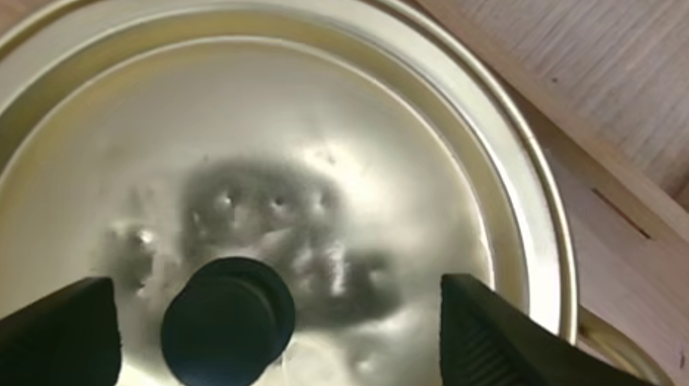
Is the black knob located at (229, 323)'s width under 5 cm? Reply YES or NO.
YES
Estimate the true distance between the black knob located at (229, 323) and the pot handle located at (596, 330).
about 9.4 cm
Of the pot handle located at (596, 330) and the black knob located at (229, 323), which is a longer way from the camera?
the pot handle
